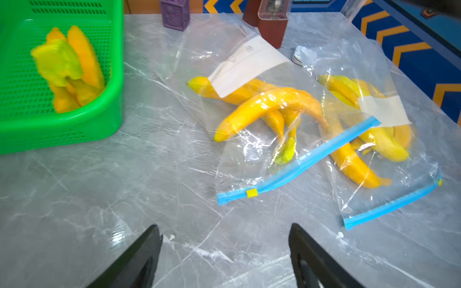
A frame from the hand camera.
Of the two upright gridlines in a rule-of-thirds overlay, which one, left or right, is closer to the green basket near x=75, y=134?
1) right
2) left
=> 2) left
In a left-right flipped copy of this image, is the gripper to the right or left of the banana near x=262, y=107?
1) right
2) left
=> 1) right
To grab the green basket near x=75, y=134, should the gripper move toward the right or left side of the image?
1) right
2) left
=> 2) left
